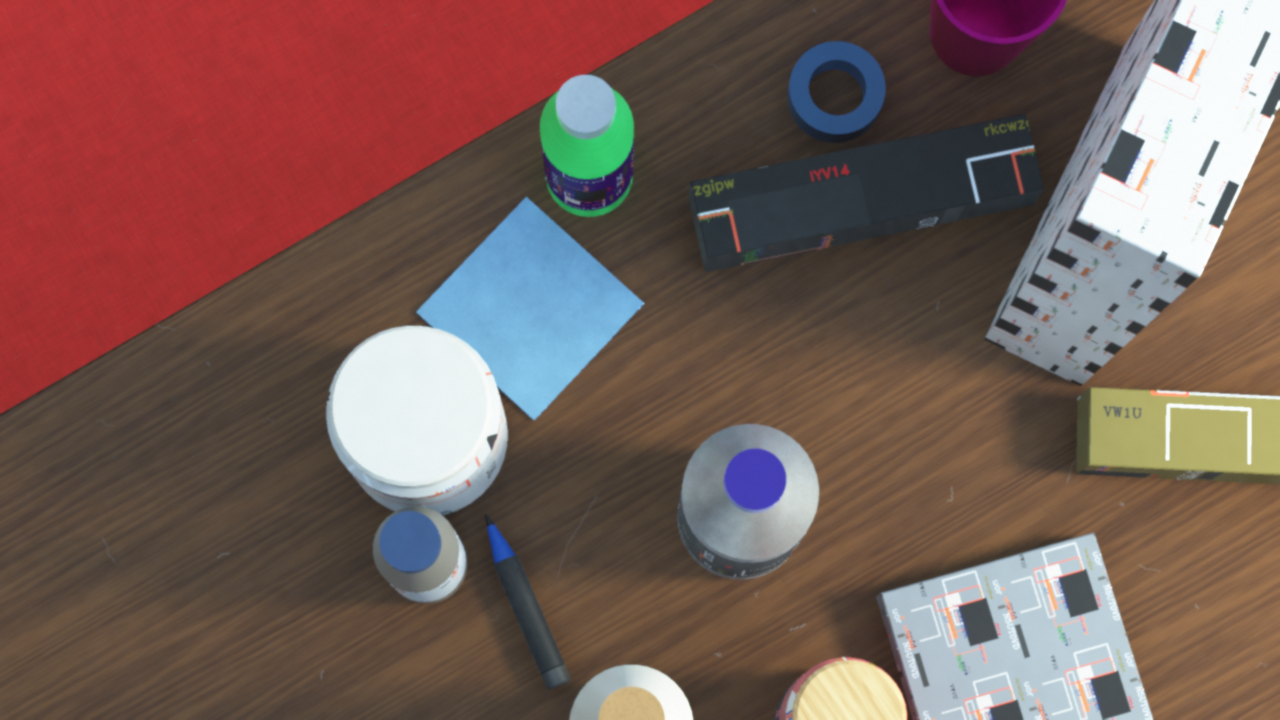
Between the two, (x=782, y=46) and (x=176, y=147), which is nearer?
(x=782, y=46)

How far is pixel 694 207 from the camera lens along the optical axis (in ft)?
4.52

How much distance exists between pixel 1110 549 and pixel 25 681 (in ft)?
1.94

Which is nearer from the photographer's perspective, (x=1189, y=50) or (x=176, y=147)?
(x=1189, y=50)

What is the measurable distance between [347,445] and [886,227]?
12.80 inches

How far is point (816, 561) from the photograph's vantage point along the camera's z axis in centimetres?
137.1

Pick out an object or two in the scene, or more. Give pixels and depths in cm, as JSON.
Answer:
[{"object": "bottle", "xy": [587, 146], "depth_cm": 128.7}]

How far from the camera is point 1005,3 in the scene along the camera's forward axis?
1.42 m

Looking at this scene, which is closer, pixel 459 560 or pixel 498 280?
pixel 459 560

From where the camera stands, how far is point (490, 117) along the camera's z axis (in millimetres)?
2287

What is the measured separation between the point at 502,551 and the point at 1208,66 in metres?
0.47

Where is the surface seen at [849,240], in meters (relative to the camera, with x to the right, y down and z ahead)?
(0.116, -0.066, 1.395)

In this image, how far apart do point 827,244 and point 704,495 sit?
20.6 centimetres

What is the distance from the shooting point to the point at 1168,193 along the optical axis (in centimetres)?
110.9

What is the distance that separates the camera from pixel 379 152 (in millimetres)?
2281

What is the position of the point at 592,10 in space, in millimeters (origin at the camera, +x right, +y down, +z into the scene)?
(-43, -319, 2306)

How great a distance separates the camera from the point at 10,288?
2256mm

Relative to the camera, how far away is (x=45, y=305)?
7.394ft
